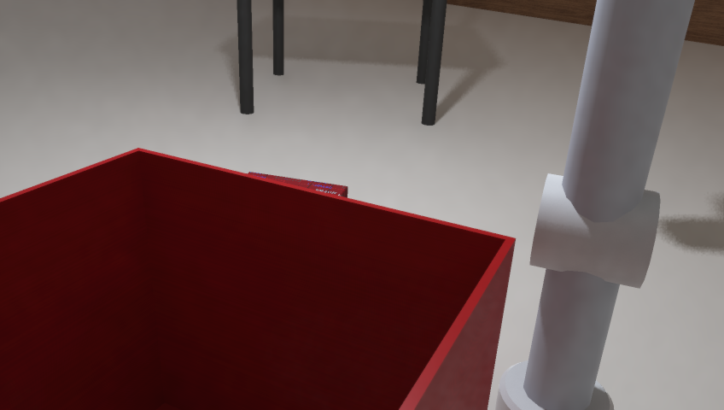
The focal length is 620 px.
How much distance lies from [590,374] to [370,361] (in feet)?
0.587

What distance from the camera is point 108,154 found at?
1.038 metres

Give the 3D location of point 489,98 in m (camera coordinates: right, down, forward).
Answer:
(0.312, -0.260, 1.519)

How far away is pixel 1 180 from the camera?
3.001 ft

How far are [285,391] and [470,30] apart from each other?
7.762 ft

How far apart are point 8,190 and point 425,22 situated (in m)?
1.048

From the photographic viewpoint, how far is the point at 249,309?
426 mm

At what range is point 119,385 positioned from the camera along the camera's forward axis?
45.3cm

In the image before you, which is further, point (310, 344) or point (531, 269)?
point (531, 269)

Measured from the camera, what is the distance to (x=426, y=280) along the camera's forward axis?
35.4 centimetres

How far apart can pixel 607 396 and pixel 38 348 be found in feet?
1.355

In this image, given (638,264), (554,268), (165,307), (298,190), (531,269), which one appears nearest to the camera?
(298,190)

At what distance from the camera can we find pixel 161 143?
109.8cm

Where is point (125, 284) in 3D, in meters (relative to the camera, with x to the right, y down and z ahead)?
(-0.166, 0.056, 0.437)

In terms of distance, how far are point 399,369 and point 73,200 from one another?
0.225m

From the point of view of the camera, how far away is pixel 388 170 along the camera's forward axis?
1032 millimetres

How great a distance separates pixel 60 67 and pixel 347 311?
1492 mm

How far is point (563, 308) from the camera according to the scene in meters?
0.441

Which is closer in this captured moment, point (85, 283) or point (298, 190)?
point (298, 190)

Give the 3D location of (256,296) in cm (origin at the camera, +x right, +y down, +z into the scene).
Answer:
(-7.1, 6.2, 41.9)

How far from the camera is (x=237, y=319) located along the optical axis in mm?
434

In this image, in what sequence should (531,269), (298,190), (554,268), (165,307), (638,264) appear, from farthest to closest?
(531,269)
(165,307)
(554,268)
(638,264)
(298,190)

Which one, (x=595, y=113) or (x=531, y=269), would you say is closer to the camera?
(x=595, y=113)
